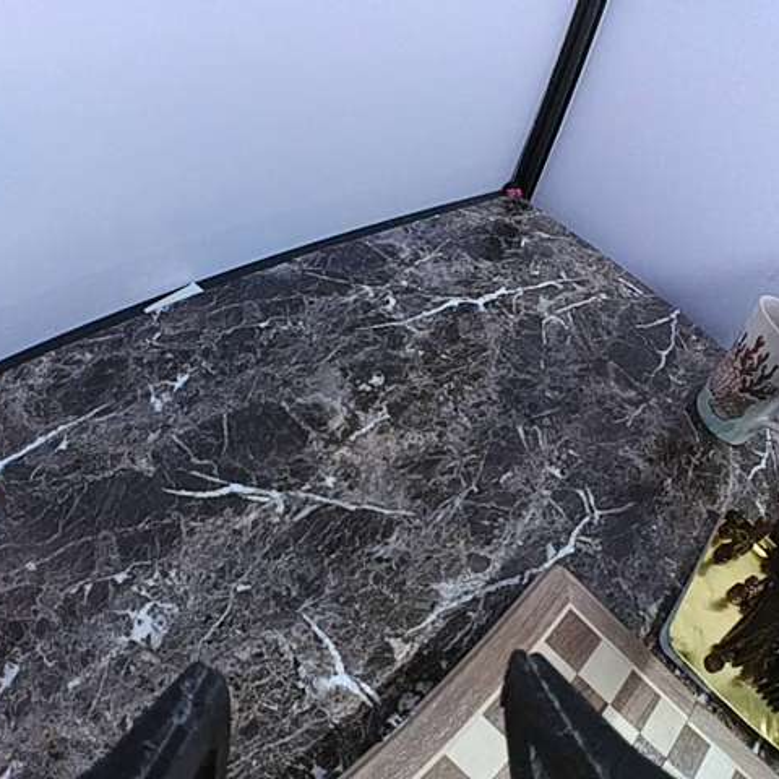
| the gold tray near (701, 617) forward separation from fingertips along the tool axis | 18.9 centimeters |
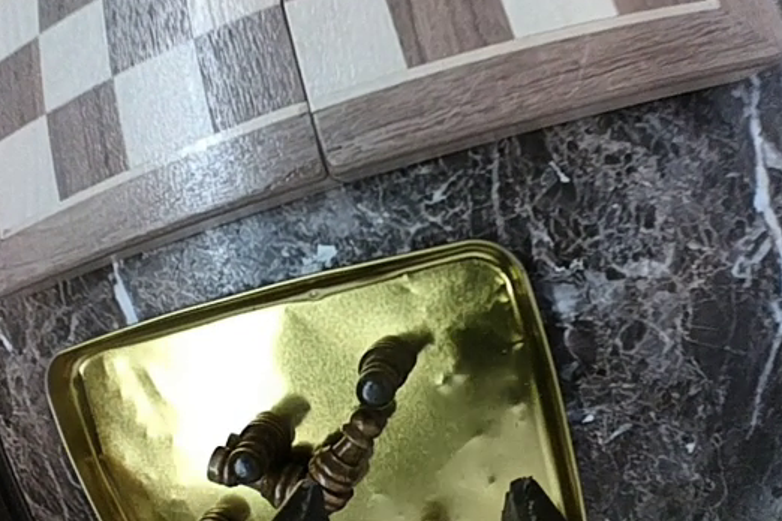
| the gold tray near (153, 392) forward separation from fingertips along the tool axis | 6.0 centimeters |
